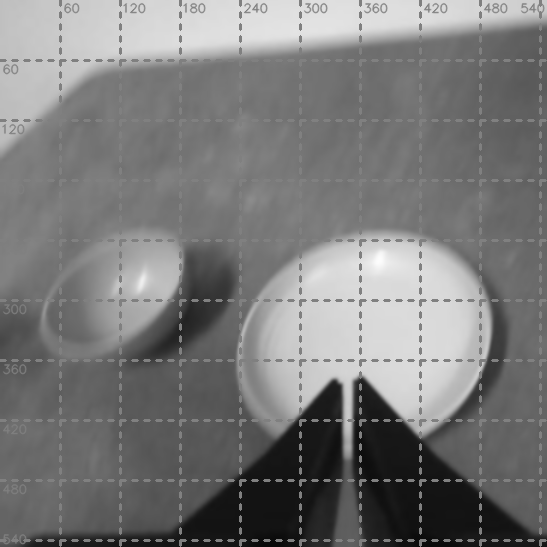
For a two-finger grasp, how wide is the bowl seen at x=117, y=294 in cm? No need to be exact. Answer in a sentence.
I'd put it at 13 cm.
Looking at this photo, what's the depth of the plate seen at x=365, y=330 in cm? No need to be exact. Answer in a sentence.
I'd estimate 42 cm.
